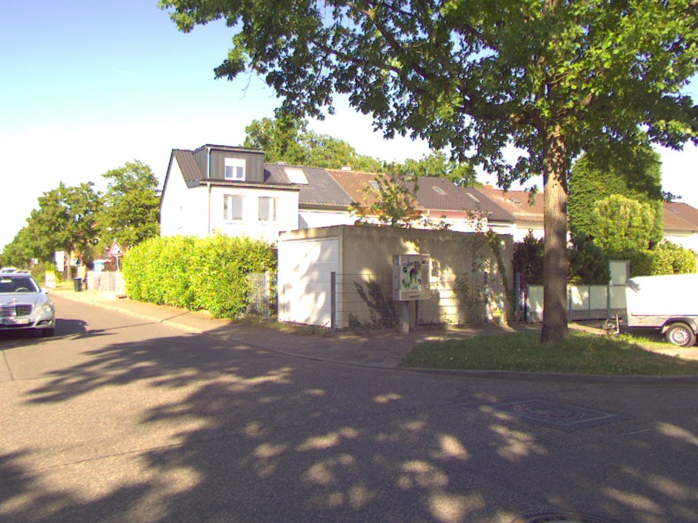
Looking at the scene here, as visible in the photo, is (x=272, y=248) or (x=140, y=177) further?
(x=140, y=177)

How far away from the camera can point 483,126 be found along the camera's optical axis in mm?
12016

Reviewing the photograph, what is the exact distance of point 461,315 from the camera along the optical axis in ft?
52.6

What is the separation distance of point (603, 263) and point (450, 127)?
973 cm

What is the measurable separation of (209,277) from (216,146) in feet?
56.6

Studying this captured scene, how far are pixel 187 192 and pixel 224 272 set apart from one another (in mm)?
16161

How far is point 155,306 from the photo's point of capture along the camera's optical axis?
20.9 meters

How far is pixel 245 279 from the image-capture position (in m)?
16.9

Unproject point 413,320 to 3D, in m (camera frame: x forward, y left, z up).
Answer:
(14.70, -1.54, -1.38)

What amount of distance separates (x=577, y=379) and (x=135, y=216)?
170ft

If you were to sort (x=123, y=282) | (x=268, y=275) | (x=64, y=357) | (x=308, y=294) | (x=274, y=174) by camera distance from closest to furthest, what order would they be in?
(x=64, y=357), (x=308, y=294), (x=268, y=275), (x=123, y=282), (x=274, y=174)

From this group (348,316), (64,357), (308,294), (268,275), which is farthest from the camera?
(268,275)

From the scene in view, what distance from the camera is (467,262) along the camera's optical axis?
53.5 feet

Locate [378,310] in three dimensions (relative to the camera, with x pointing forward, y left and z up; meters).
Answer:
(14.50, -0.70, -1.14)

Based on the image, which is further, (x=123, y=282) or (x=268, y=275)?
(x=123, y=282)

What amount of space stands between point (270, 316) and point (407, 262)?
418cm

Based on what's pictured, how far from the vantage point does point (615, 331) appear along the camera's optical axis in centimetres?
1343

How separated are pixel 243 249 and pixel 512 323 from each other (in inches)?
295

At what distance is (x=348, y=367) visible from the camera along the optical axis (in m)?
9.13

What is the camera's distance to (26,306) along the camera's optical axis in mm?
12375

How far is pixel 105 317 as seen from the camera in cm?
1645

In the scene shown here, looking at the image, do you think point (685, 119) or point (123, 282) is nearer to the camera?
point (685, 119)

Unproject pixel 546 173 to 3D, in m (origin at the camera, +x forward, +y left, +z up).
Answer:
(11.58, -3.67, 1.59)
